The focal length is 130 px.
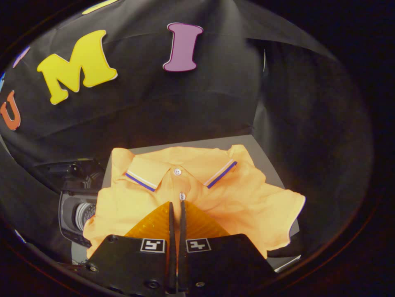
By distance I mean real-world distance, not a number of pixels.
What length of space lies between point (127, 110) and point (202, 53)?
0.441m

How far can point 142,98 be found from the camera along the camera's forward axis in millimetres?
503

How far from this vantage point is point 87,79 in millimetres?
312

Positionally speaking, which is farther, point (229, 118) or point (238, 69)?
point (229, 118)

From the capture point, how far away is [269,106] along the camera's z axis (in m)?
0.482

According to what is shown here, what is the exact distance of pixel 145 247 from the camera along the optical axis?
2.03 inches

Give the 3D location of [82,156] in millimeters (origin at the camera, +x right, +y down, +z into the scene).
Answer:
(-738, 60, 616)

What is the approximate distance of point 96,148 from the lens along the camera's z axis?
61.6 centimetres

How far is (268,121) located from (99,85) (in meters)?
0.738

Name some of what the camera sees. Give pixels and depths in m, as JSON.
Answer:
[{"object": "grey desk", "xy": [256, 156], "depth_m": 0.284}]

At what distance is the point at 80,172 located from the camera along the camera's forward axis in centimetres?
28.3

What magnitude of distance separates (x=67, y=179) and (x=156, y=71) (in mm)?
588

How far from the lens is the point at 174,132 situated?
708 millimetres

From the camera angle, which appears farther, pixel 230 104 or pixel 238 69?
pixel 230 104

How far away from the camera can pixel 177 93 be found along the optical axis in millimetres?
543

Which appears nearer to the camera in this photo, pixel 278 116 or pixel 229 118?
pixel 278 116

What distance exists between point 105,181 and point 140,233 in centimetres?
23.0

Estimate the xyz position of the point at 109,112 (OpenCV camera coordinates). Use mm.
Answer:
(-392, -192, 489)
